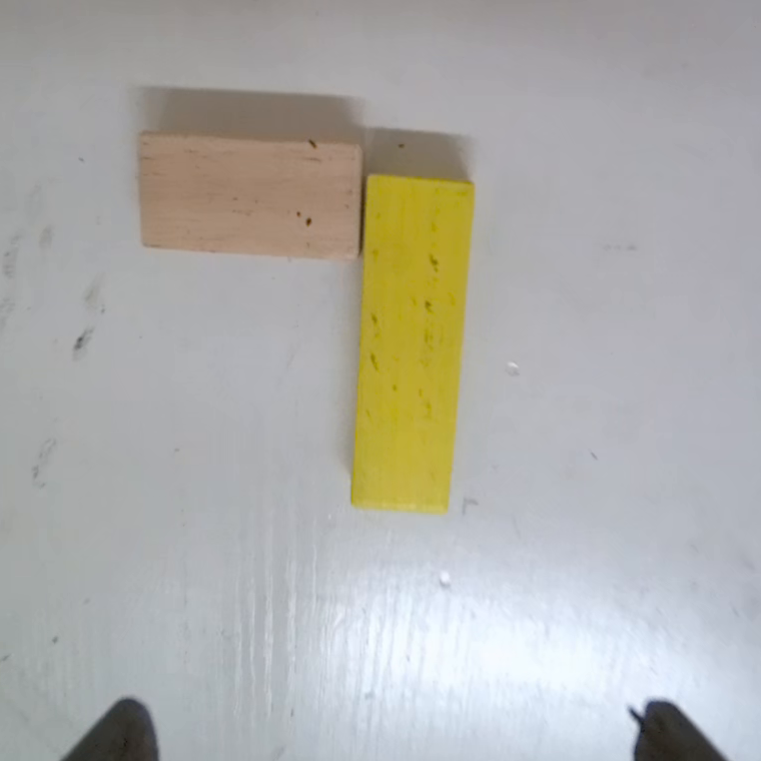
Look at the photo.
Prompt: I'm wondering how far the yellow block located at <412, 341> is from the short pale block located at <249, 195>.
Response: 2.2 inches

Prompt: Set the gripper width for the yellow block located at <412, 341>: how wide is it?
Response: 1.1 inches

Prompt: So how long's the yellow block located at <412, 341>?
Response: 3.5 inches

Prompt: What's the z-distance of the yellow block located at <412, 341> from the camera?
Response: 7.3 inches

